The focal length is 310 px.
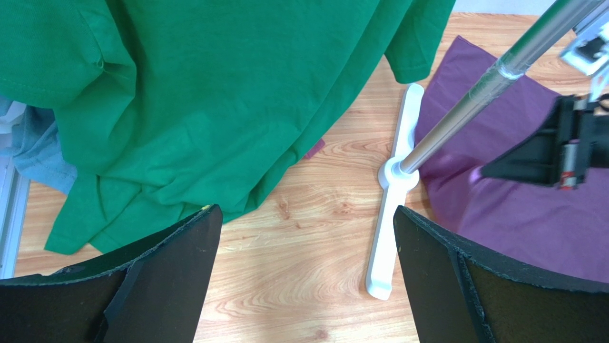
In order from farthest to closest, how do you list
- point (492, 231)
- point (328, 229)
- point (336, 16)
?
1. point (492, 231)
2. point (328, 229)
3. point (336, 16)

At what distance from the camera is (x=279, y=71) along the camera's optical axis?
314 millimetres

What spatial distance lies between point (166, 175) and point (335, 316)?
0.28 m

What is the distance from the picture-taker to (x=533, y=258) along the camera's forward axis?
486 millimetres

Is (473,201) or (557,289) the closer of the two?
(557,289)

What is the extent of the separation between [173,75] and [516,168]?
39.3cm

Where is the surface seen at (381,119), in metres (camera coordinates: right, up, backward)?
(0.127, 0.095, -0.540)

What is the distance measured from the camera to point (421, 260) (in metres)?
0.11

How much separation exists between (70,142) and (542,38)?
0.42m

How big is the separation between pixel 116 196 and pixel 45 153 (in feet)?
0.36

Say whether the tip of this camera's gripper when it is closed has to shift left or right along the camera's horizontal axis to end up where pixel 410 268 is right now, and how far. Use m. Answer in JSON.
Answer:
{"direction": "right", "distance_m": 0.042}

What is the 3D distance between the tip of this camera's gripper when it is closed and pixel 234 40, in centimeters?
20.7

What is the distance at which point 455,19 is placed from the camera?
691 mm

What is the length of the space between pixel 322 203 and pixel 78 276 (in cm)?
39.8

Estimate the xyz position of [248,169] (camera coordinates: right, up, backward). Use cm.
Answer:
(-7.2, 0.6, -36.9)

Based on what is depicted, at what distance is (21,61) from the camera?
0.21 m

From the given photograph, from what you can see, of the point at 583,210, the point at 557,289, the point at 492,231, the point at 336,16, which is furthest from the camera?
the point at 583,210

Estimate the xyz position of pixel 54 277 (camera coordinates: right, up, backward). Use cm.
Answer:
(-5.3, -2.1, -6.3)

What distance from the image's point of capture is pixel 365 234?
45.1cm

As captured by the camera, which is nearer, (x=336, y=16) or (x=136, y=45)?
(x=136, y=45)

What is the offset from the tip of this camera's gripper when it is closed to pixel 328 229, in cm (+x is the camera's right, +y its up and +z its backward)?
(2.8, -6.0, -29.5)

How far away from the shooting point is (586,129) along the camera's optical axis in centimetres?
30.3

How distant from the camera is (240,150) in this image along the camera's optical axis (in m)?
0.36

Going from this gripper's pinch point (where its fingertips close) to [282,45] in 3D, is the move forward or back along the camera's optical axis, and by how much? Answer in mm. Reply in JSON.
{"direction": "forward", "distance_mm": 146}

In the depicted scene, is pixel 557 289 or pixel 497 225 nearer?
pixel 557 289

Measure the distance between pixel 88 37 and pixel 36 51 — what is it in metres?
0.04

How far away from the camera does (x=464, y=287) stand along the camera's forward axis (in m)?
0.08
